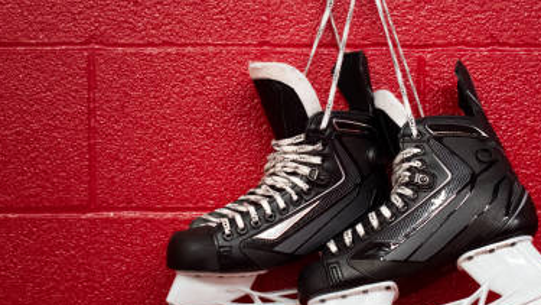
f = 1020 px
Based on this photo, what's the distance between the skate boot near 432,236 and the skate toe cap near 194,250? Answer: 268 millimetres.
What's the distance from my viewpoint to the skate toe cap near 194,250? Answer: 1147 millimetres.
